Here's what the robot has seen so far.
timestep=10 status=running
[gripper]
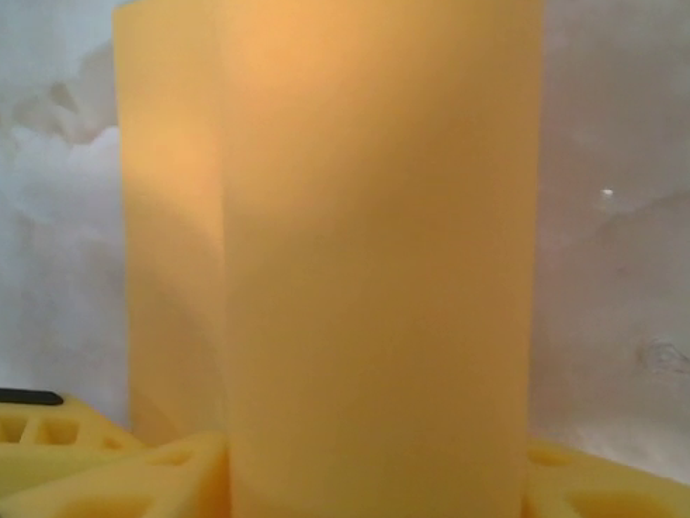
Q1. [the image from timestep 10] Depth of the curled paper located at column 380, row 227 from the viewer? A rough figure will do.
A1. roughly 6 centimetres

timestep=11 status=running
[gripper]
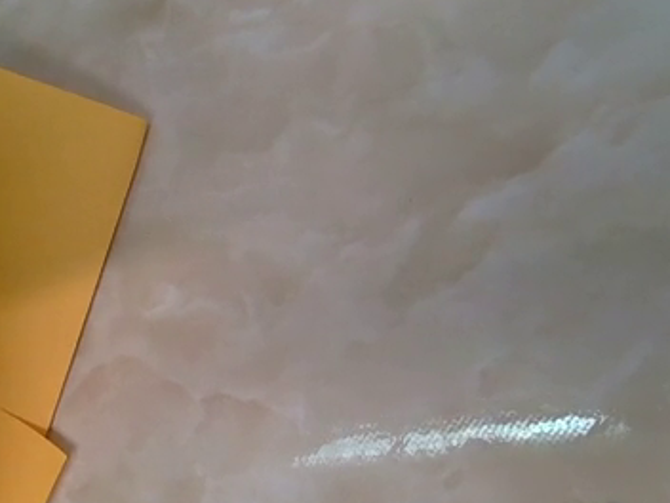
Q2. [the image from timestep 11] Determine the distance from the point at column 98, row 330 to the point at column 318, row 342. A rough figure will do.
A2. roughly 7 centimetres

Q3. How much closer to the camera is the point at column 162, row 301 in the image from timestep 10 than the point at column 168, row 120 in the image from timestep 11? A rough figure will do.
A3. 5 centimetres

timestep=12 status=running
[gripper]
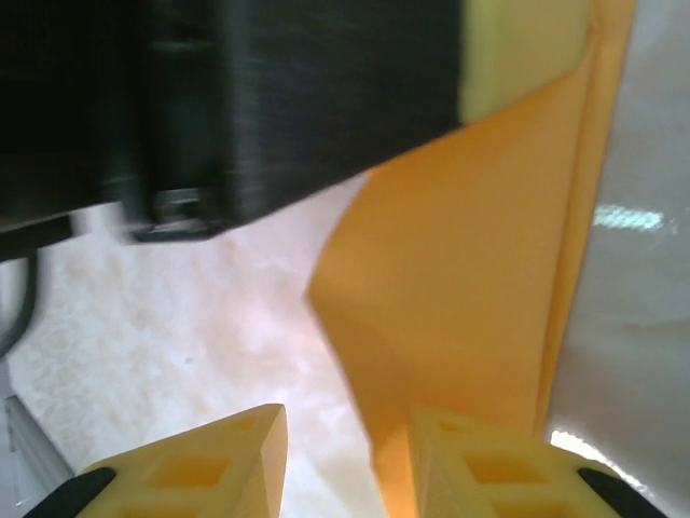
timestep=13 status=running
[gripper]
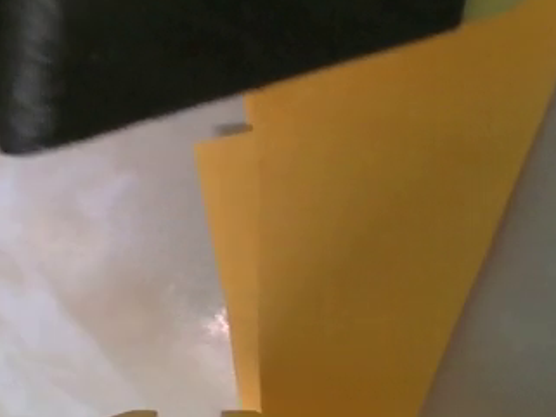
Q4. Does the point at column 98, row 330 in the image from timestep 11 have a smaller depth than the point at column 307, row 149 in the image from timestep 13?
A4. no

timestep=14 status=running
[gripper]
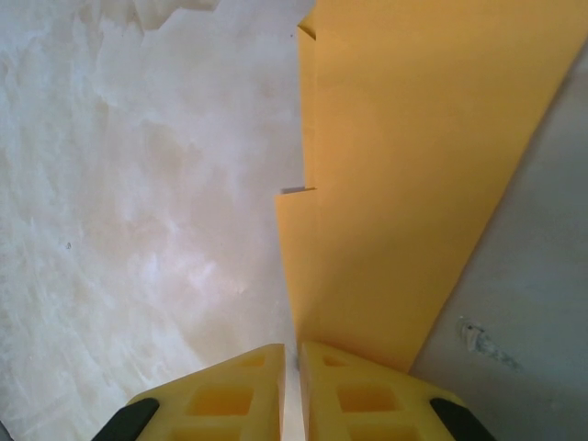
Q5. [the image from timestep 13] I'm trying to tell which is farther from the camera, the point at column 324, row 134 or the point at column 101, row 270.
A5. the point at column 101, row 270

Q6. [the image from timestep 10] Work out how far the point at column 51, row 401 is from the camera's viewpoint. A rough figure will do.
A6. roughly 16 centimetres

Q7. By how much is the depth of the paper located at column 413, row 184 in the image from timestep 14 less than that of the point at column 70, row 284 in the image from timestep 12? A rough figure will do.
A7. 24 centimetres

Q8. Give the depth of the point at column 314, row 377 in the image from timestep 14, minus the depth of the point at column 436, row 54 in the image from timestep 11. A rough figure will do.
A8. -11 centimetres

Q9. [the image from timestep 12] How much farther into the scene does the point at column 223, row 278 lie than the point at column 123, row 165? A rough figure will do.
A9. roughly 12 centimetres

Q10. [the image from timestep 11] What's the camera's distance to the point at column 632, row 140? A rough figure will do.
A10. roughly 16 centimetres

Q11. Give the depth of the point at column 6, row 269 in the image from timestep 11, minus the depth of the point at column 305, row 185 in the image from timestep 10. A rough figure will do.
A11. 16 centimetres

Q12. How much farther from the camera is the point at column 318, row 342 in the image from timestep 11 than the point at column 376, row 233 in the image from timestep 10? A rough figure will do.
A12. 12 centimetres

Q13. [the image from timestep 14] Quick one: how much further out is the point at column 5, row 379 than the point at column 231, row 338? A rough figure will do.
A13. roughly 15 centimetres

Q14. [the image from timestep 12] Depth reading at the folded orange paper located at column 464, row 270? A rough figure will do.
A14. roughly 11 centimetres

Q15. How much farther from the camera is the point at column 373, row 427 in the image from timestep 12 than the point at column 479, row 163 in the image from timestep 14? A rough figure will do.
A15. 7 centimetres

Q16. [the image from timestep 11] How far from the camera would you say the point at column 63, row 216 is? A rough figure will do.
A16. roughly 21 centimetres

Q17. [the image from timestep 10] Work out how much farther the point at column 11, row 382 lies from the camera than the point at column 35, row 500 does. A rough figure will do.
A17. roughly 13 centimetres

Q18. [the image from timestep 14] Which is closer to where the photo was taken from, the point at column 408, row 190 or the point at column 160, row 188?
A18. the point at column 408, row 190

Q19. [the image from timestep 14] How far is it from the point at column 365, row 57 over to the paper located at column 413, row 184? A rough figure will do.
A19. roughly 3 centimetres

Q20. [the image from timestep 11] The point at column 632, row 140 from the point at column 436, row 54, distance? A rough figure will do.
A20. roughly 5 centimetres

